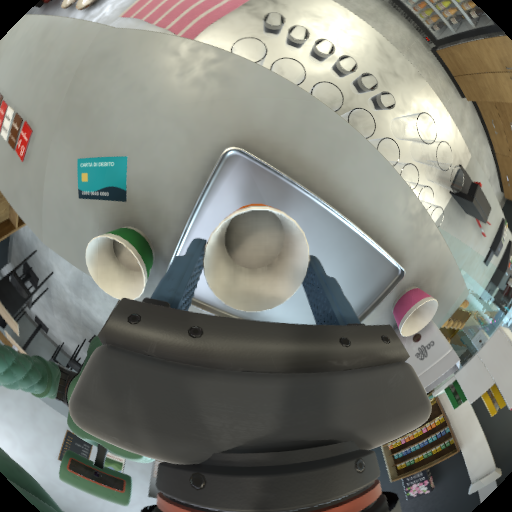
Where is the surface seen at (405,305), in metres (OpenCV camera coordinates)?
(0.242, 0.080, 0.257)

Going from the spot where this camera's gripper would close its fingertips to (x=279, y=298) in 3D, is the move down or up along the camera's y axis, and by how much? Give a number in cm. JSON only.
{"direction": "down", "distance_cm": 3.2}

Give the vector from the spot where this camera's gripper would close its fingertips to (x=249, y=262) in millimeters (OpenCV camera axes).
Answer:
(-6, 4, 39)

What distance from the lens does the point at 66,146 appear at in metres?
0.15

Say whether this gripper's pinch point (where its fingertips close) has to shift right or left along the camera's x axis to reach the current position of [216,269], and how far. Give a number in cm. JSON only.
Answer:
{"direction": "left", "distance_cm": 3.1}

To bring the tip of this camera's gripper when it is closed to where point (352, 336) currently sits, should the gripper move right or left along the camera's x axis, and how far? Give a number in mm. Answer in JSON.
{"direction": "right", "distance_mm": 36}

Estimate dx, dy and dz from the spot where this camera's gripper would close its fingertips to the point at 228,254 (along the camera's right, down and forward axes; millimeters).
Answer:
(-25, -3, 34)

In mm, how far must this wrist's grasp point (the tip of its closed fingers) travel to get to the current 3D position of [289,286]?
35

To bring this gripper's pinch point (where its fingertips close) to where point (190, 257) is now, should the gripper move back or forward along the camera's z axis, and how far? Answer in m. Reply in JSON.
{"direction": "back", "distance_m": 0.037}

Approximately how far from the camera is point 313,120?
0.17m

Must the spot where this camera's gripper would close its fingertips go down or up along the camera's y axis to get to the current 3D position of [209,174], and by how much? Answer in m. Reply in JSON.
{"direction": "up", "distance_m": 0.080}

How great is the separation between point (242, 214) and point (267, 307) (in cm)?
8.0

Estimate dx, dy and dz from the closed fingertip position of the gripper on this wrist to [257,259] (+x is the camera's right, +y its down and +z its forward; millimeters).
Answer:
(2, 2, 37)

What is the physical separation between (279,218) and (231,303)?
0.08 metres

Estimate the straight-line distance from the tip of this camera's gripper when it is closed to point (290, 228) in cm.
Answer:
3.5

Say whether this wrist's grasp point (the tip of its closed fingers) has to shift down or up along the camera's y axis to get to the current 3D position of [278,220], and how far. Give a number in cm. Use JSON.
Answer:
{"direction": "up", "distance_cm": 3.2}

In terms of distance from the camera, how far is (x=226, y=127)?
16.8cm

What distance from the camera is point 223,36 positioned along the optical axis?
10.14 inches

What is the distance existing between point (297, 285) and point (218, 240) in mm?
71

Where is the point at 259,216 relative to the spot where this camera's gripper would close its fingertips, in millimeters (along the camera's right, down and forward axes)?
(3, -35, 17)
